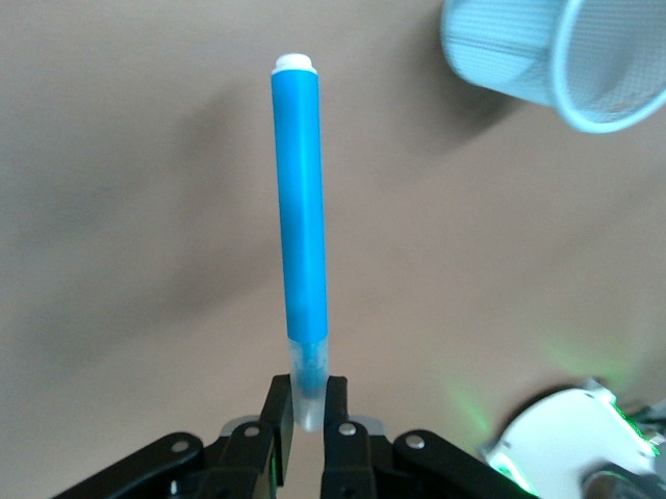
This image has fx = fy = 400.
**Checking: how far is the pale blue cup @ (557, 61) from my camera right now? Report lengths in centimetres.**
I'd estimate 16.6 cm.

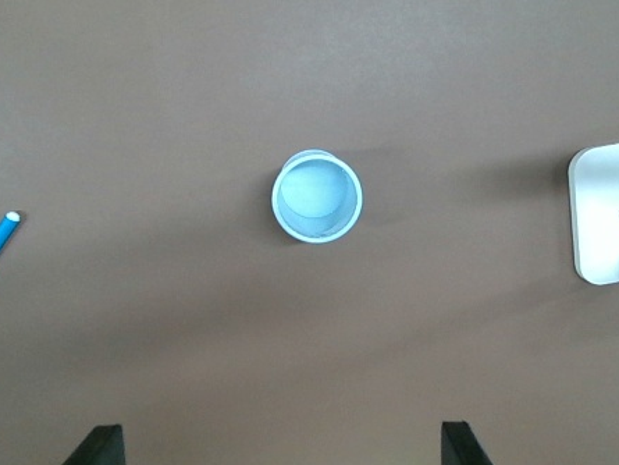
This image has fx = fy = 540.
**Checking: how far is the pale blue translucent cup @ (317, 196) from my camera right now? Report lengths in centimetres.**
I'd estimate 62.9 cm.

